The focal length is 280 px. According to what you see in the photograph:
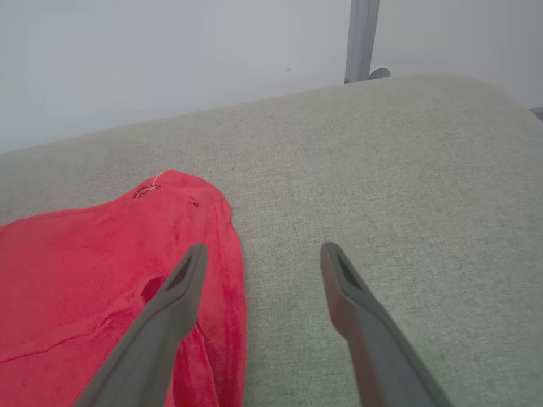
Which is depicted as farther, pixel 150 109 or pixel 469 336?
pixel 150 109

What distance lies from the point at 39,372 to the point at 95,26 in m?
0.46

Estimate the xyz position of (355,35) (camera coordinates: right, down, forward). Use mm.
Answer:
(147, -294, 487)

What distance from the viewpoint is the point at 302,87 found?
1.751 ft

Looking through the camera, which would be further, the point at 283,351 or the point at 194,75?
the point at 194,75

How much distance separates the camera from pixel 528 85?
62.8 cm

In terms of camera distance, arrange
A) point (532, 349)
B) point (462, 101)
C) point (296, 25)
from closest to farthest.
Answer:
point (532, 349)
point (462, 101)
point (296, 25)

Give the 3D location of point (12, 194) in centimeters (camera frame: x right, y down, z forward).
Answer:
(-28.9, -1.0, 28.8)

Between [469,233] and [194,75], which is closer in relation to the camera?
[469,233]

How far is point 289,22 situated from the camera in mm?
446

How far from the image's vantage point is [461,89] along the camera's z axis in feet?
1.05

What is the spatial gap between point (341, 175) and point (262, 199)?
73 mm

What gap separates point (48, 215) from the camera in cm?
24.3

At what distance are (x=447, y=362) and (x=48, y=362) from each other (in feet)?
0.81

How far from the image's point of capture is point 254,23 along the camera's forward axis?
17.22 inches

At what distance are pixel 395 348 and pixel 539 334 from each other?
0.16 meters

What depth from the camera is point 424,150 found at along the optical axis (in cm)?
25.8

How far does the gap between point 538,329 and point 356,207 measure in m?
0.13

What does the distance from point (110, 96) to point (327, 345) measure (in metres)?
0.52

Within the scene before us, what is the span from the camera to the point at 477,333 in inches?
6.47

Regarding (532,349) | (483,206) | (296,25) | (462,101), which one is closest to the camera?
(532,349)

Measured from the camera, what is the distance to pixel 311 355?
0.17 m

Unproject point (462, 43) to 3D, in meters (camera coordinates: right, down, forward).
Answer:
(0.367, -0.308, 0.536)
